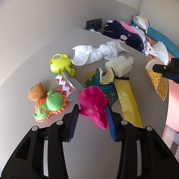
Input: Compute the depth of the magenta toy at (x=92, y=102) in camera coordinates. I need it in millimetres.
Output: 100 mm
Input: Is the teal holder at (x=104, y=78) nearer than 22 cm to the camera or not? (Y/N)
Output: Y
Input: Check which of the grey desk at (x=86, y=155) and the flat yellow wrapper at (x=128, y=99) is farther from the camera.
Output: The flat yellow wrapper
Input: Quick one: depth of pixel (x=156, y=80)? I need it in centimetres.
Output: 14.8 cm
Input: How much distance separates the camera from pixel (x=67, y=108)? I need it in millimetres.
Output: 167 mm
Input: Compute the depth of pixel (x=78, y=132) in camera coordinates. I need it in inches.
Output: 5.7 in
